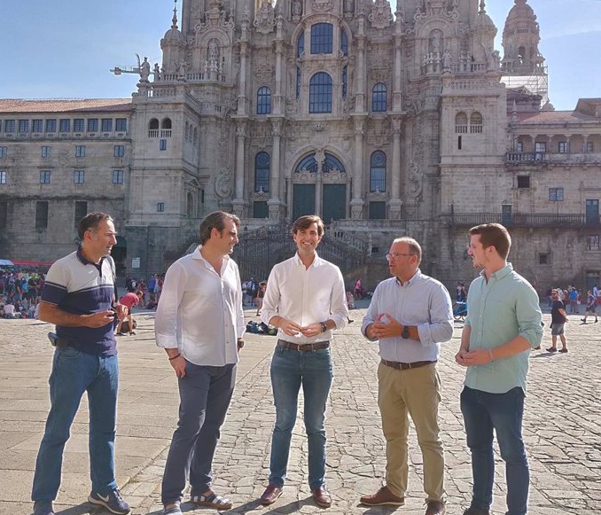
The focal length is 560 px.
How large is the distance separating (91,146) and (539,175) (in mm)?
33707

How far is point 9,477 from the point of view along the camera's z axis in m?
5.04

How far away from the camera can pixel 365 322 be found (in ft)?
16.6

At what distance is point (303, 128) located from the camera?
46.4 m

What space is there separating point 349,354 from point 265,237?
2380 centimetres

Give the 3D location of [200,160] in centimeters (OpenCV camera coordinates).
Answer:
(-811, -785, 4588)

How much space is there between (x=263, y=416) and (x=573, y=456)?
3.82 meters

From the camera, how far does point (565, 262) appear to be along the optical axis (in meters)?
38.2

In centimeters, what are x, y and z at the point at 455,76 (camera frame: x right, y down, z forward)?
(1115, -1304, 4070)

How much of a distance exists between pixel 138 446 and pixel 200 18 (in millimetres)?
47284

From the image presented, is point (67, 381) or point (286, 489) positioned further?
point (286, 489)

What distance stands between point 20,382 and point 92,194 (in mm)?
37557

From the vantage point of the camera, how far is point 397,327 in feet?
15.2

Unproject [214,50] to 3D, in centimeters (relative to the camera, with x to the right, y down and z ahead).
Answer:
(-699, -1688, 4614)

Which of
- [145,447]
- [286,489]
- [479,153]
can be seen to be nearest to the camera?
[286,489]

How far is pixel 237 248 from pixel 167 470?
32528mm

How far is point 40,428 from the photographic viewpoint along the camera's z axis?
665cm

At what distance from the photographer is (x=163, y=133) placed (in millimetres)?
42414

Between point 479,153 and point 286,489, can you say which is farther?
point 479,153

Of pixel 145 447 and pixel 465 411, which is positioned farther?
pixel 145 447

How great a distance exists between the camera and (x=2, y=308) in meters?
23.2

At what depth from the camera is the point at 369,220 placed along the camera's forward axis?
39.8 meters

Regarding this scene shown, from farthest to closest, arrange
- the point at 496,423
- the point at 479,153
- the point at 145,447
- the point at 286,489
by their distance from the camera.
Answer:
the point at 479,153 > the point at 145,447 > the point at 286,489 > the point at 496,423
